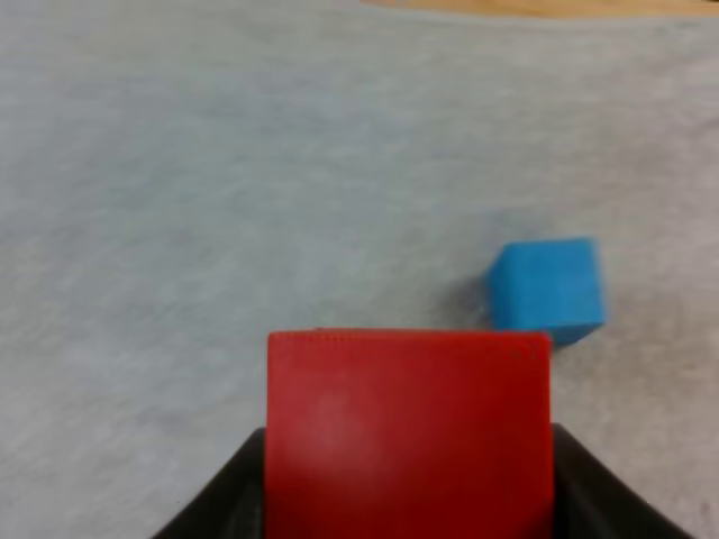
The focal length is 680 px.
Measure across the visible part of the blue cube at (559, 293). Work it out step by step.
Real size ≈ 5.4 cm
Edge pixels: (487, 299), (601, 290)
Apparent size = √((601 - 487)² + (299 - 290)²) = 114 px
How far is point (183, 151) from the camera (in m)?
0.343
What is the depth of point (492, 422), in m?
0.091
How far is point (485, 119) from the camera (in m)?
0.357
